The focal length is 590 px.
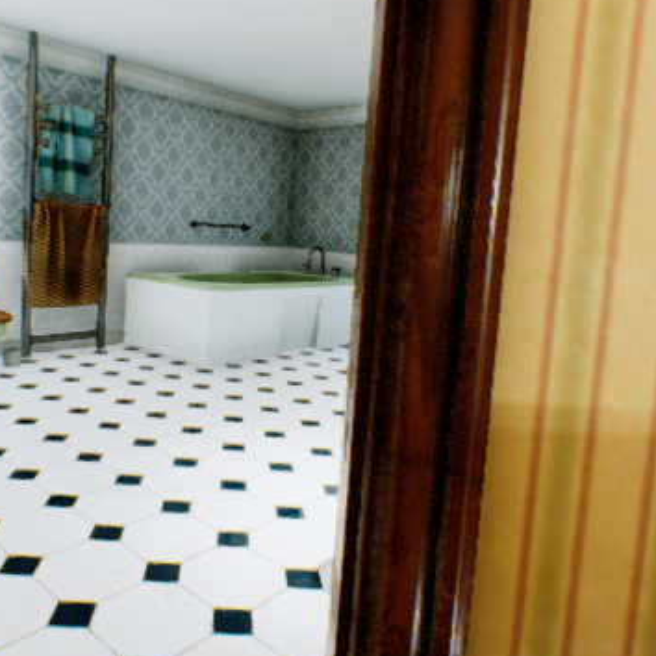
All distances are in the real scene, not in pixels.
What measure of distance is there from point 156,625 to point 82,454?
165cm

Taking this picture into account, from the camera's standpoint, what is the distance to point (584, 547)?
1236mm

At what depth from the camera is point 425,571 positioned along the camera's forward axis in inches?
43.4

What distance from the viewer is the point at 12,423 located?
3876mm

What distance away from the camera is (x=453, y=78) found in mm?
967

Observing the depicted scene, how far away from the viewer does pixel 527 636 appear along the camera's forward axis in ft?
4.13

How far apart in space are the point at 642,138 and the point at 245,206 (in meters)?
7.39

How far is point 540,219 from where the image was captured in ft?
3.71

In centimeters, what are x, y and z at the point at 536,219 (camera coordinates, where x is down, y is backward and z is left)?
(-20, -113, -37)

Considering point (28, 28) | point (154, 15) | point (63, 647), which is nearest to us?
point (63, 647)

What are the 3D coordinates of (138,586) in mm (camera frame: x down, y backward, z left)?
(1012, -2337, 760)

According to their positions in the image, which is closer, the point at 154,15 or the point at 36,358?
the point at 154,15

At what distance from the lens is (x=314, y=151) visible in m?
8.66

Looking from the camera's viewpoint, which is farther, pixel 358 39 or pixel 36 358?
pixel 36 358

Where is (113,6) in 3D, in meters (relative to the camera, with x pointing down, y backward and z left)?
(-2.67, -4.52, 1.77)

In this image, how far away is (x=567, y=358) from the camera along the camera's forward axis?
3.86 ft

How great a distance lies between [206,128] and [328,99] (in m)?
1.67

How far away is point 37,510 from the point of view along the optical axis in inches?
110

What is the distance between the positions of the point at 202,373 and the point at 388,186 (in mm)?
4941

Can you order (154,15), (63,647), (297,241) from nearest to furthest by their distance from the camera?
(63,647), (154,15), (297,241)

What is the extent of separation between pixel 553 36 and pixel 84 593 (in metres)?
2.34

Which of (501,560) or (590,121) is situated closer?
(590,121)

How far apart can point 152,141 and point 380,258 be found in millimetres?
6416
